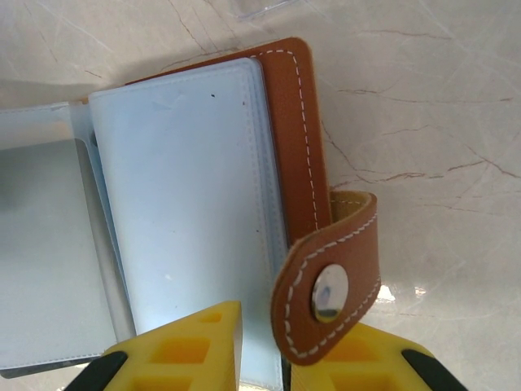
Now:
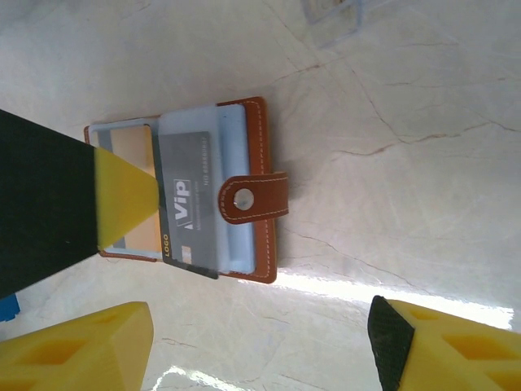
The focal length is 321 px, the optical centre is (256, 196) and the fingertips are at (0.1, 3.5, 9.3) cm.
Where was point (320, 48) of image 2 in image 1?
[240, 18]
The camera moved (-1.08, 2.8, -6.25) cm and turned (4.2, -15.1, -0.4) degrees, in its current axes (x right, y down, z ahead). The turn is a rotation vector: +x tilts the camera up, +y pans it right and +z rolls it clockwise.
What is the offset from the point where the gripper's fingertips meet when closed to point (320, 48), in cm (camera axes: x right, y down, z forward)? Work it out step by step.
Match in image 1: (240, 18)
Lens distortion: small
Corrected for the turn = (240, 18) rotated by (-4.2, 15.1, 0.4) degrees = (326, 44)
Parallax in x = 326 − 320 = 6 px, too small to triangulate
Depth ≈ 16.2 cm
Right of the camera = (x − centre x) × depth / focal length = (320 − 256) × 16.2 / 321 = 3.2 cm
Down from the camera = (y − centre y) × depth / focal length = (48 − 196) × 16.2 / 321 = -7.5 cm
From the fingertips = (right, down, depth) − fingertips = (3.2, -7.5, 16.2) − (0.1, 3.5, 9.3) = (3.1, -11.0, 6.9) cm
Between the fingers? no
